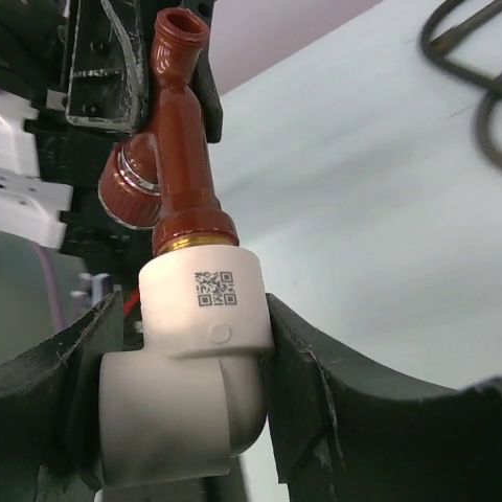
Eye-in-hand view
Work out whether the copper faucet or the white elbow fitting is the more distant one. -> the copper faucet
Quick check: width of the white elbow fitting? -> 0.042 m
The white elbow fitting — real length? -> 0.061 m
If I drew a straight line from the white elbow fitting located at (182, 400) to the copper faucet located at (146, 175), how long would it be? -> 0.096 m
